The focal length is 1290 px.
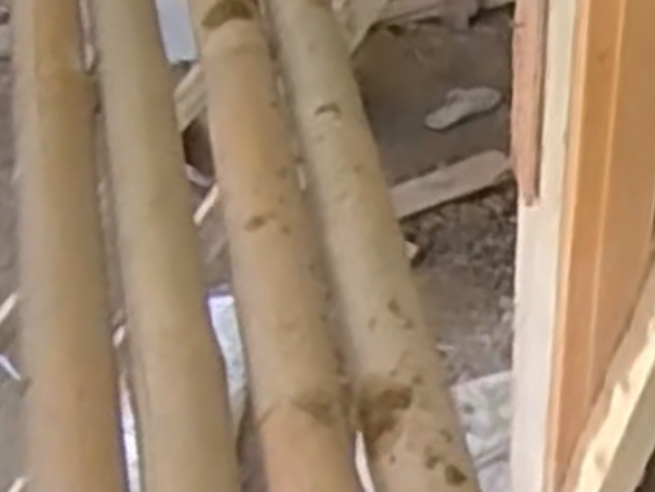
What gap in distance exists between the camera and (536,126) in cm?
175.7

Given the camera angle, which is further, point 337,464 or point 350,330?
point 350,330

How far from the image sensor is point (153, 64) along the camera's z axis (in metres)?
1.198

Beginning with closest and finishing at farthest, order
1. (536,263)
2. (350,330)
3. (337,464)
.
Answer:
(337,464), (350,330), (536,263)

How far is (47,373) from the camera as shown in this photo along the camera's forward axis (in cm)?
88.9

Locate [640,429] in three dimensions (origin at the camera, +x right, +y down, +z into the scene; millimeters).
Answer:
(247, 144, 1029)

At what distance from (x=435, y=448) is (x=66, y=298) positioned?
0.293m

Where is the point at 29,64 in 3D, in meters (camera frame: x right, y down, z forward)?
(-0.264, -0.161, 1.152)

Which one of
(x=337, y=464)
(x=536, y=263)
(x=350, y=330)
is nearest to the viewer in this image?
(x=337, y=464)

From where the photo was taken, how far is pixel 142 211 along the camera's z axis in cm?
101.7

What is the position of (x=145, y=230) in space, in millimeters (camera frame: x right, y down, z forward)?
(-139, -12, 1002)

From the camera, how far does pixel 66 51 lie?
1.175 m

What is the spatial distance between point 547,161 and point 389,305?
89.1 cm

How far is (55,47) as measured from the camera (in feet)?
3.869

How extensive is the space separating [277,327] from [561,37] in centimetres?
80.8

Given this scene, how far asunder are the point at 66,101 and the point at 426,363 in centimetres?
41.7

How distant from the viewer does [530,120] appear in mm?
1764

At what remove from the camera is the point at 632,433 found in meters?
1.033

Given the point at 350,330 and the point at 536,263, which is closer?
the point at 350,330

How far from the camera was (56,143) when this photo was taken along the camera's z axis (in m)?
1.071

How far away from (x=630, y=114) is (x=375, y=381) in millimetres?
743

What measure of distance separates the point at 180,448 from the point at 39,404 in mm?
100
